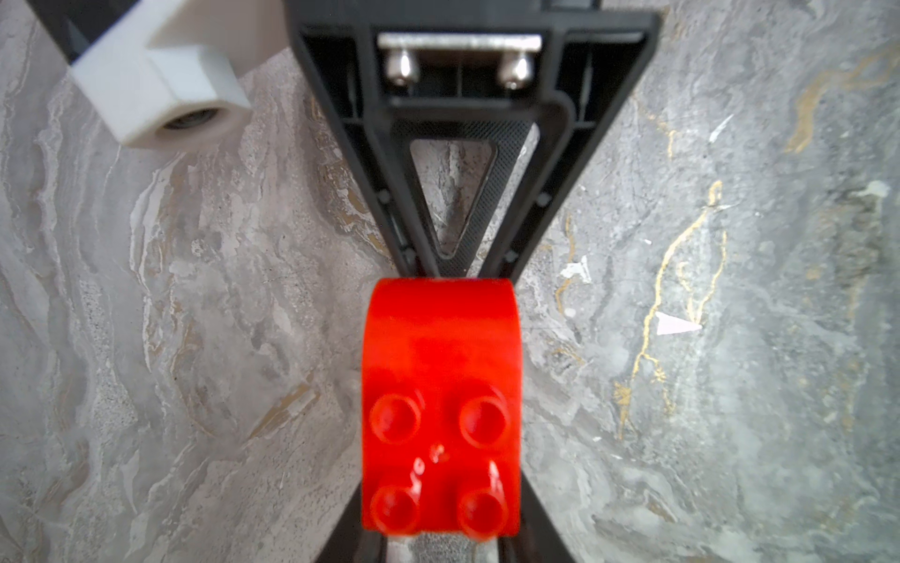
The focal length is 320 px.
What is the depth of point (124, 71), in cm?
7.3
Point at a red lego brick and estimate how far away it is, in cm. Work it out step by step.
Position in the image: (423, 440)
Opposite edges: (362, 407), (520, 410)
Apparent size = sqrt((520 - 362)^2 + (410 - 407)^2) = 158 px
True size ≈ 3.3 cm
Distance = focal length * true size / apparent size = 320 * 3.3 / 158 = 6.7 cm
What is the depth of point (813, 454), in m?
0.14
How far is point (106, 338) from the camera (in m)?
0.19
